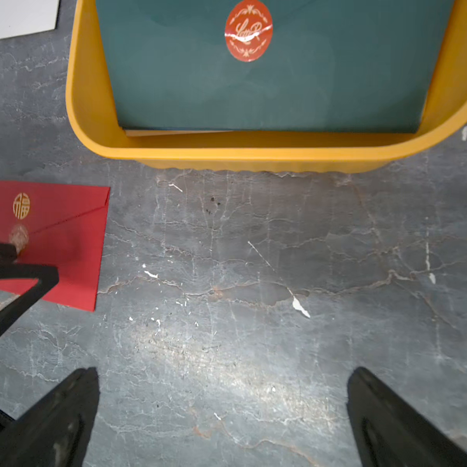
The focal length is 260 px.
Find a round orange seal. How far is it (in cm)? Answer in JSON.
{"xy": [248, 33], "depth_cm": 16.7}
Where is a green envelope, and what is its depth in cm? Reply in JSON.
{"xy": [341, 73], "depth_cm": 15.9}
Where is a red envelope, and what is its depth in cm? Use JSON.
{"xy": [61, 213], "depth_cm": 26.3}
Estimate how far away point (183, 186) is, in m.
0.226
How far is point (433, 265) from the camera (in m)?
0.169
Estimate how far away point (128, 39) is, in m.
0.191
